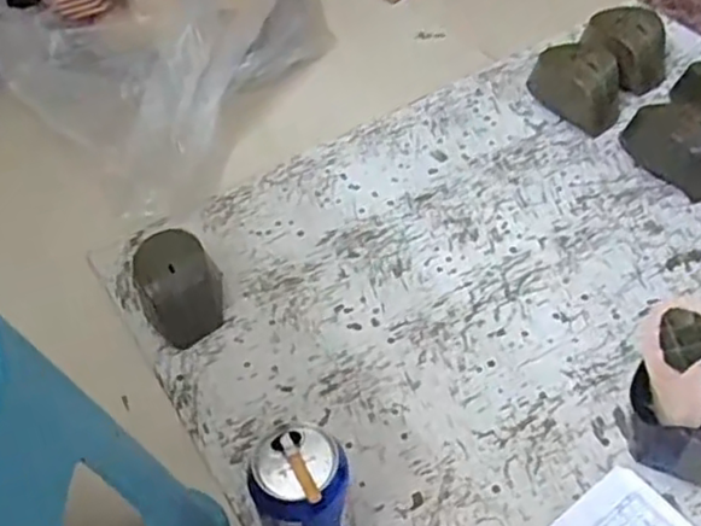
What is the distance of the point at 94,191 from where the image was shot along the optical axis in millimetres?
788

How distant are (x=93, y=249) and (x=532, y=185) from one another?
44.6 cm

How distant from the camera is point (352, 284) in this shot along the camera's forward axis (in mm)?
725

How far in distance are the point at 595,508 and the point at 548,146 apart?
0.404m

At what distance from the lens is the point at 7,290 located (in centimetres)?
74.8

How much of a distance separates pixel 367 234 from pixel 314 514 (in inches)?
13.62

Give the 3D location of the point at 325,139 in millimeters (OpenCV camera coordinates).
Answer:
(-28, -138, 871)

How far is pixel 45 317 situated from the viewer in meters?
0.726

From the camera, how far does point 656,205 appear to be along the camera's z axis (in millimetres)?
767

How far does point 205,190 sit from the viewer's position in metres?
0.807

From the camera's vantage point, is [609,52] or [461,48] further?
[461,48]

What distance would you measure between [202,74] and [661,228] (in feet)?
1.624

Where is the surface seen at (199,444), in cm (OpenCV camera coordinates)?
(-12.1, 14.6, 62.4)

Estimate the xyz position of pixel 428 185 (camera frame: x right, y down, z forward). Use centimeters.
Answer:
(8.1, -8.1, 80.9)

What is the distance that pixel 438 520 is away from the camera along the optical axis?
0.572 metres

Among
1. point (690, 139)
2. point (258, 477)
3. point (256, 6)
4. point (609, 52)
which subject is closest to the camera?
point (258, 477)

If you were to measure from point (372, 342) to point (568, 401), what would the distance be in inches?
6.72

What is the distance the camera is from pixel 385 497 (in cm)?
58.5

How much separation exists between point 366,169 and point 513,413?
318 mm

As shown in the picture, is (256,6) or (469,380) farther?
(256,6)

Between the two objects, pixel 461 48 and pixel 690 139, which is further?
pixel 461 48

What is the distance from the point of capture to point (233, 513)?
1.936 ft

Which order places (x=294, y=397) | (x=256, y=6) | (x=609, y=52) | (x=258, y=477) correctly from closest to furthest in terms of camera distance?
(x=258, y=477) < (x=294, y=397) < (x=609, y=52) < (x=256, y=6)
